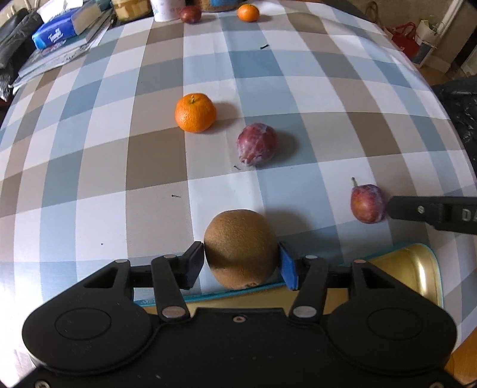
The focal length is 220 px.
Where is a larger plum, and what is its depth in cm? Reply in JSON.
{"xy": [256, 144], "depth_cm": 18.3}
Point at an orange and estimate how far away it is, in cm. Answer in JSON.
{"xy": [195, 112], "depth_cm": 19.3}
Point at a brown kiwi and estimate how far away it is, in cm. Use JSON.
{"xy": [241, 248], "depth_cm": 13.1}
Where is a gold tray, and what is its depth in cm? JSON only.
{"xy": [417, 272], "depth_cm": 17.1}
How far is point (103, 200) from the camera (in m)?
0.191
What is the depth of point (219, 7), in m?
0.303
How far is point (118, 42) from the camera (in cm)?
28.6
